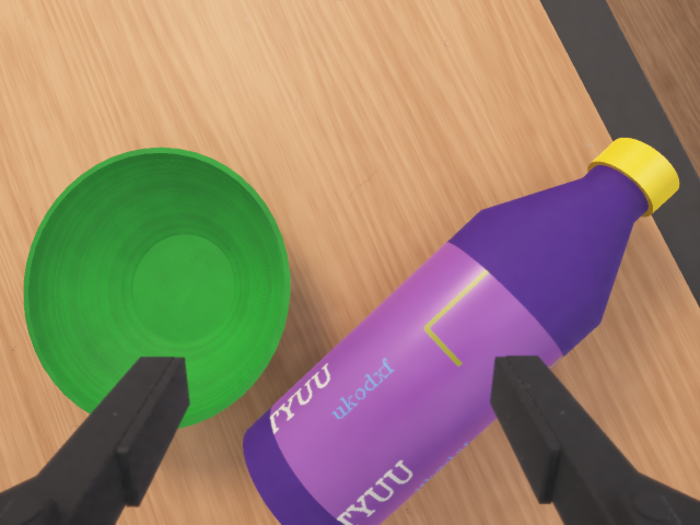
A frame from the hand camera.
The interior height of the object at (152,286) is 3cm.
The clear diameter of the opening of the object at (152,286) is 12cm.
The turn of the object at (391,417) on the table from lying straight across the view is 43°.
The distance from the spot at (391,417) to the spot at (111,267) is 16cm.
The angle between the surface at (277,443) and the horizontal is 39°.
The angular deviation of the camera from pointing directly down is 8°.
